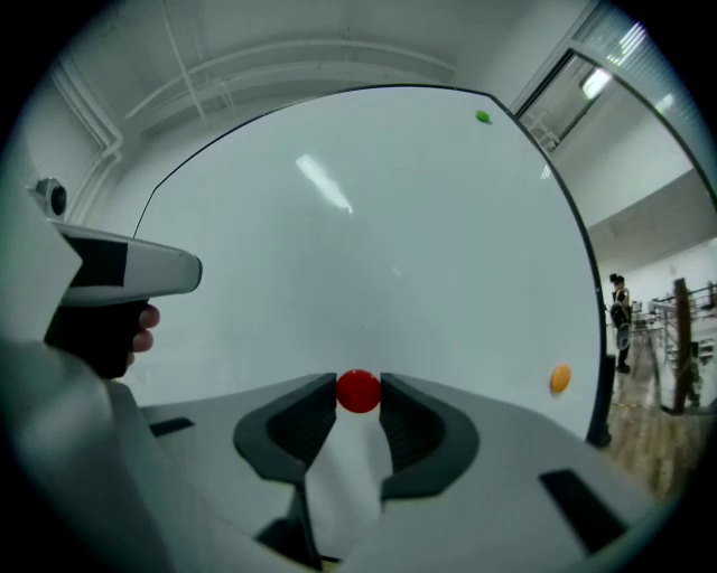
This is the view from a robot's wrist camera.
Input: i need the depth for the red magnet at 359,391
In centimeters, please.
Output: 9.9 cm
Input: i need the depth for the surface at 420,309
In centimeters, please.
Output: 13.6 cm
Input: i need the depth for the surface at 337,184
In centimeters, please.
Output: 17.7 cm
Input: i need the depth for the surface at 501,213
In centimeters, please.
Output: 14.1 cm
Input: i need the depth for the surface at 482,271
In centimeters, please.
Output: 13.4 cm
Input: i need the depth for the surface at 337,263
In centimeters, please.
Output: 15.5 cm
